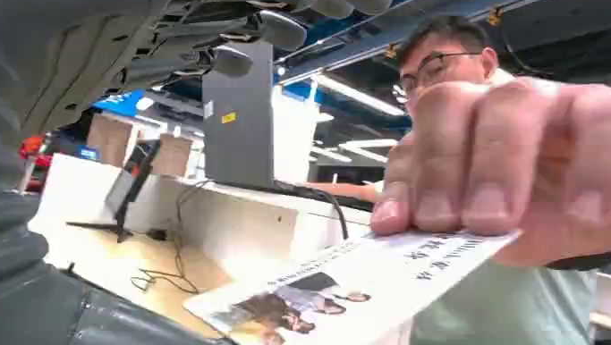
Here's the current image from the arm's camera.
The spot at x=515, y=317 sits 0.639 m from the camera.
A straight line from the spot at x=547, y=313 to the spot at x=515, y=307 would be 0.046 m long.
Looking through the camera, the spot at x=515, y=307 is about 0.640 m away.
